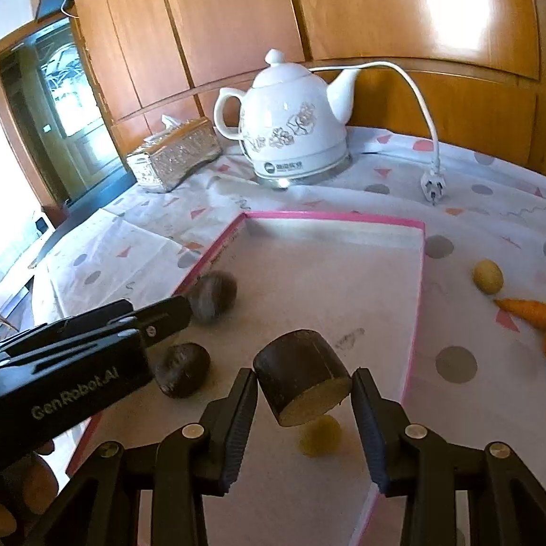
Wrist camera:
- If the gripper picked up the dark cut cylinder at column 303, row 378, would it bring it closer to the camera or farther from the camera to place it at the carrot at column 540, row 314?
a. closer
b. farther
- b
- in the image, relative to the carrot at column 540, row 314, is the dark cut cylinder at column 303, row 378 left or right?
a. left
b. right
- a
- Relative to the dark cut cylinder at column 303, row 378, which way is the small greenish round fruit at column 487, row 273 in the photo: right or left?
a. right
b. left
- a
